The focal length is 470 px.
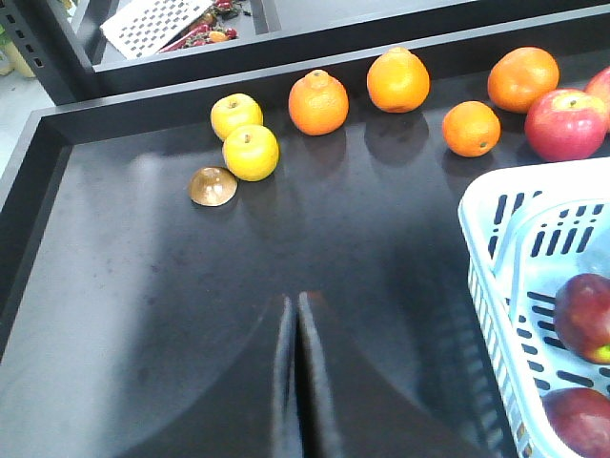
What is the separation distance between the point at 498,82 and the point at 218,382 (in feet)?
2.309

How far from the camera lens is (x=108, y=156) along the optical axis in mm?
794

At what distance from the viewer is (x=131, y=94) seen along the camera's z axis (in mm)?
782

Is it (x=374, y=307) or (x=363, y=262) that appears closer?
(x=374, y=307)

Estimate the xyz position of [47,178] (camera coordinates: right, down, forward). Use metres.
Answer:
(-0.397, -0.050, 0.762)

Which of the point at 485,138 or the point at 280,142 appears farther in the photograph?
the point at 280,142

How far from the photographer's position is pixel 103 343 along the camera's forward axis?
566mm

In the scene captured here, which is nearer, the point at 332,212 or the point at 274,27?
the point at 332,212

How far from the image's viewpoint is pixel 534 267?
534 mm

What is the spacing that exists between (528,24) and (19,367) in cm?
85.0

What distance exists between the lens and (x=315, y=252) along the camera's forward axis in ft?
1.986

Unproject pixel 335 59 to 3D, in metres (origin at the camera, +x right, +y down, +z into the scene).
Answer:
(0.066, -0.240, 0.754)

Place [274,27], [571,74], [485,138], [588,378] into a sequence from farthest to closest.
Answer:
1. [274,27]
2. [571,74]
3. [485,138]
4. [588,378]

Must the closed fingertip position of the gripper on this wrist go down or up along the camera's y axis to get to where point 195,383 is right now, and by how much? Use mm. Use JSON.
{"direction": "down", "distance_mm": 159}

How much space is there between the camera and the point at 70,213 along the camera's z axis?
719mm

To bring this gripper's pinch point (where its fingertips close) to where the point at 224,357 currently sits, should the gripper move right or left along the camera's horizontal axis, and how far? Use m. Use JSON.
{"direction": "left", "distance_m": 0.079}

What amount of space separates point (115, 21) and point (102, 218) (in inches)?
22.24

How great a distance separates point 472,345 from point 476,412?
68 mm

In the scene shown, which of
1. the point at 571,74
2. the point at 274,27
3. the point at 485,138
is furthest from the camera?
the point at 274,27

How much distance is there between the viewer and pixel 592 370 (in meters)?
0.467

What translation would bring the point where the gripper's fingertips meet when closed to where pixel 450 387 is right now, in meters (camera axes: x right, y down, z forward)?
(0.156, 0.149, 0.358)

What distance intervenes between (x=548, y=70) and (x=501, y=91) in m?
0.063

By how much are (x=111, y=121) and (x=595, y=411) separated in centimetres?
75.7

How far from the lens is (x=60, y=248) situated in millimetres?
674

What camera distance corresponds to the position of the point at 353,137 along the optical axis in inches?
28.86

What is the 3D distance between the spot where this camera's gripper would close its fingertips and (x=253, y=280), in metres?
0.478

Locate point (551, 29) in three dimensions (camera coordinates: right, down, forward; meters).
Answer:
(0.398, -0.281, 0.737)
